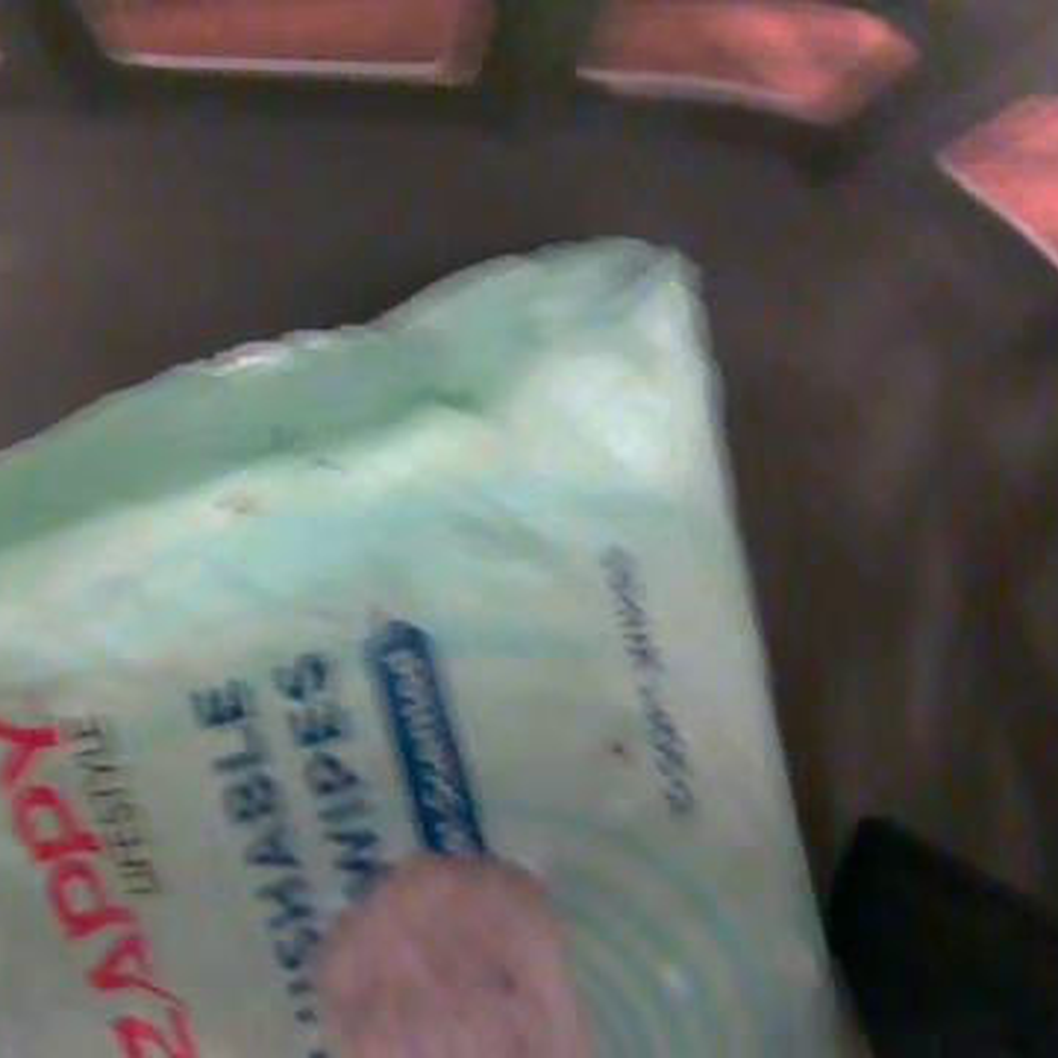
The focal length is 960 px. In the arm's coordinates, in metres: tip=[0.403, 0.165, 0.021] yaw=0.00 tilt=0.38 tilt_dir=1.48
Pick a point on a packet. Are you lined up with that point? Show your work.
Packet: at (307, 630)
Where the gripper would land: (386, 868)
Offset right in the image ≈ -0.007 m
Offset up in the image ≈ 0.028 m
Image right, in the arm's axes = (cos(yaw), sin(yaw)) = (cos(0.00), sin(0.00)) = (1.000, 0.000)
Image up, in the arm's axes = (-sin(yaw), cos(yaw)) = (0.000, 1.000)
Move = offset right × image right + offset up × image up = -0.007 × (1.000, 0.000) + 0.028 × (0.000, 1.000) = (-0.007, 0.028) m
Goal = tip + move = (0.403, 0.165) + (-0.007, 0.028) = (0.396, 0.193) m
Distance to move = √((-0.007)² + 0.028²) = 0.029 m
Lined up (within 0.02 m)? 0.029 ≥ 0.02, so no
